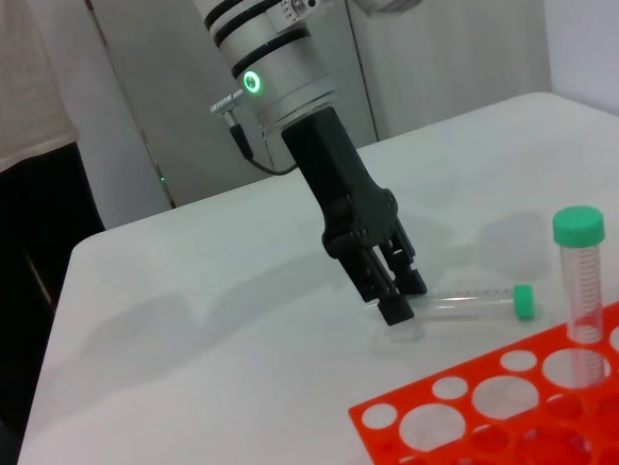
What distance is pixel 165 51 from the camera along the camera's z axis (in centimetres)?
166.7

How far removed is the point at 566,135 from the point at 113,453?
55.3 cm

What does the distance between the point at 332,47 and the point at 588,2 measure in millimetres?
1108

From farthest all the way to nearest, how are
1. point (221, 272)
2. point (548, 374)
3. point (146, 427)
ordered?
point (221, 272) → point (146, 427) → point (548, 374)

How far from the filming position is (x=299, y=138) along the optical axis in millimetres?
411

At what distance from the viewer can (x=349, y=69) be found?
1778 mm

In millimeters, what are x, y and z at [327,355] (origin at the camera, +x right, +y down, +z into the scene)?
(13, 88, 461)

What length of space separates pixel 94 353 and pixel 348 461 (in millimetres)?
259

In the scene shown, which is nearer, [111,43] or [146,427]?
[146,427]

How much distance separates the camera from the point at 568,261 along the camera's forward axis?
29.6 cm

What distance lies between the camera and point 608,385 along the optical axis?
0.966 ft

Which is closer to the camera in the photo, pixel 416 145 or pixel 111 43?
pixel 416 145

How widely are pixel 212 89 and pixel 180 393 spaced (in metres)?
1.376

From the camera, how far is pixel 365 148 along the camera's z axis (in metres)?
0.810

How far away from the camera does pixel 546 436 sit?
288mm

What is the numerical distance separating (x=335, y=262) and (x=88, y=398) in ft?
0.750

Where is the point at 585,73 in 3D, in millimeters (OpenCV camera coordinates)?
(318, -183, 742)

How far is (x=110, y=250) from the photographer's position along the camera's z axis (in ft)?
2.339

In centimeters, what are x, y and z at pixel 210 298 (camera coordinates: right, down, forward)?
(-8.8, 5.8, 56.9)

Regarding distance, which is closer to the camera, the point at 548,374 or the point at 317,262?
the point at 548,374

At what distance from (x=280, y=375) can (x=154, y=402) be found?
91 mm

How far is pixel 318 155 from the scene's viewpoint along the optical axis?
41.2 cm

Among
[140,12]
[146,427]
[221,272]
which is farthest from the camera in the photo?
[140,12]
